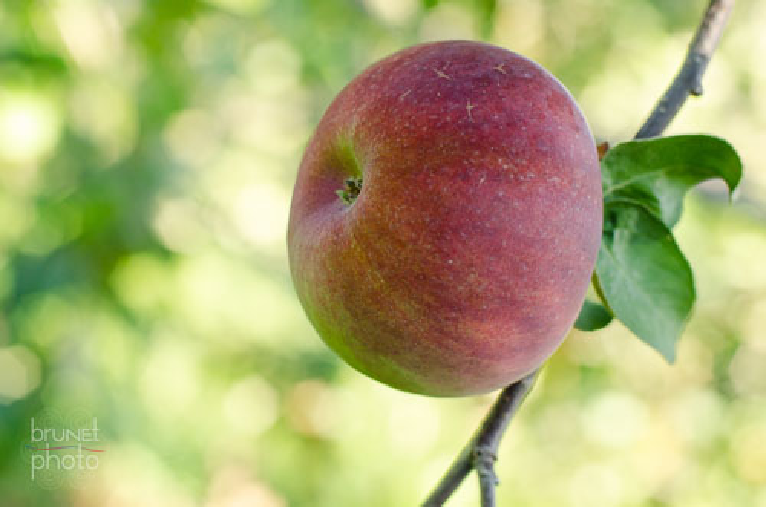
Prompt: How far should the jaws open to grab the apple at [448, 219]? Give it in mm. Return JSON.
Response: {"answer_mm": 75}

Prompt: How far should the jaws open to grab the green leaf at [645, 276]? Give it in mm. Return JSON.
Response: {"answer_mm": 22}

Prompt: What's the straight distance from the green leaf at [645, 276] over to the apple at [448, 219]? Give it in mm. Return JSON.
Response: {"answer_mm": 73}

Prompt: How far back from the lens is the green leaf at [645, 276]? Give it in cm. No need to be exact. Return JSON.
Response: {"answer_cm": 27}

